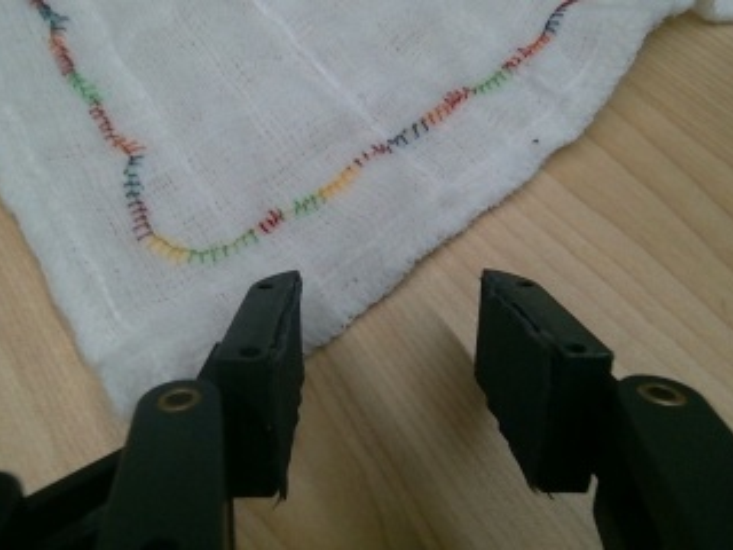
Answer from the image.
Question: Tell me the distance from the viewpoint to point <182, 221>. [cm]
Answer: 12.1 cm

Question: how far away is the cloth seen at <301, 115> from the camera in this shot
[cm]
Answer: 13.6 cm

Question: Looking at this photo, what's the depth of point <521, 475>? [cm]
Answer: 10.4 cm

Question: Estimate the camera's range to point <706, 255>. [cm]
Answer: 13.0 cm

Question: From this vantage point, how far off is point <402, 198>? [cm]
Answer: 12.9 cm

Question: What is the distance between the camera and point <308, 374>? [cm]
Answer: 10.9 cm

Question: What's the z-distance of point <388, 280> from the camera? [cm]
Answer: 11.9 cm

